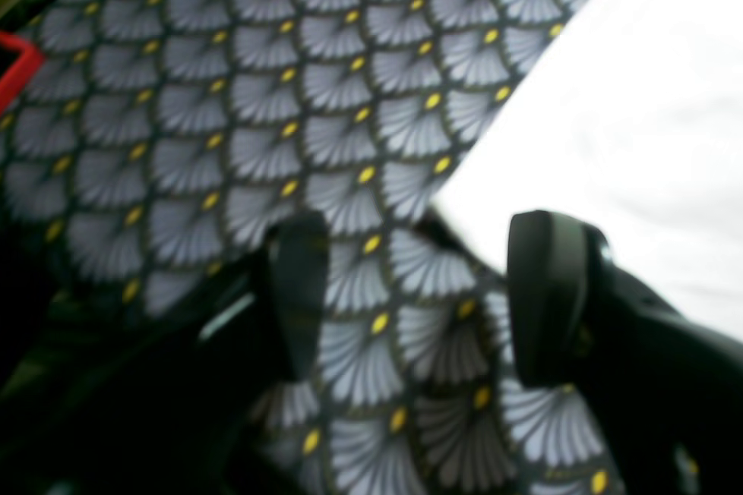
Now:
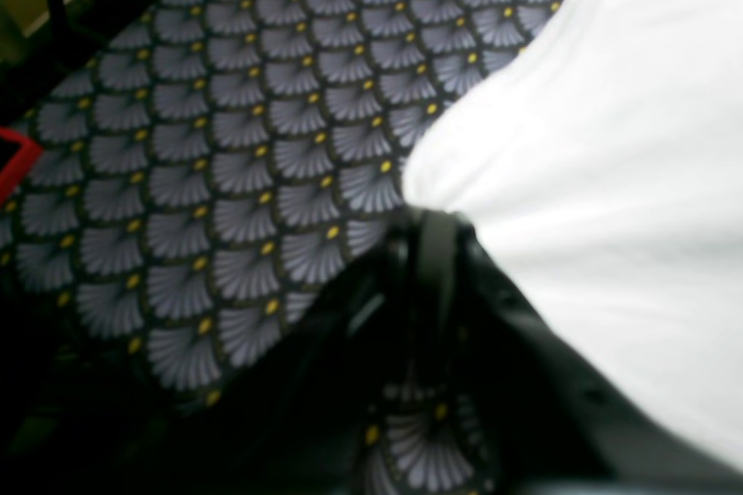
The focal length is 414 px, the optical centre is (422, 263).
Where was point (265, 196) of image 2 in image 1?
[290, 127]
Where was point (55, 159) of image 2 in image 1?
[57, 69]
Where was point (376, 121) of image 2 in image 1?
[427, 47]
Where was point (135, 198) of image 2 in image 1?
[142, 119]
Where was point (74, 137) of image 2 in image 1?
[78, 45]
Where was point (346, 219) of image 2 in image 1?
[383, 161]
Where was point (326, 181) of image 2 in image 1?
[362, 114]
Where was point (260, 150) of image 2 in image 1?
[288, 74]
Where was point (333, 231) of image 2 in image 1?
[367, 173]
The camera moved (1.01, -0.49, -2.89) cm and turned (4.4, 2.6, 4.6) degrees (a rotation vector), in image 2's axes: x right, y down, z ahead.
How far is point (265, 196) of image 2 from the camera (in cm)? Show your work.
In image 1: (290, 127)
Lens distortion: small
With the camera's turn undone = (290, 127) rotated by (-4.4, -2.6, -4.6) degrees = (263, 171)
Parallax in y = 171 - 196 = -25 px
Pixels from centre = 171 - 263 = -92 px
Depth = (focal length · move down - pixels from centre · move ahead) / parallax = (414 · (-0.49) - (-92) · (-2.89)) / (-25) = (-202.86 - 265.88) / (-25) = -468.74 / (-25) = 18.7 cm
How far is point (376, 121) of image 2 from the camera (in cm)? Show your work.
In image 1: (427, 47)
Lens distortion: small
With the camera's turn undone = (427, 47) rotated by (-4.4, -2.6, -4.6) degrees = (393, 87)
Parallax in y = 87 - 121 = -34 px
Pixels from centre = 87 - 263 = -176 px
Depth = (focal length · move down - pixels from centre · move ahead) / parallax = (414 · (-0.49) - (-176) · (-2.89)) / (-34) = (-202.86 - 508.64) / (-34) = -711.5 / (-34) = 20.9 cm
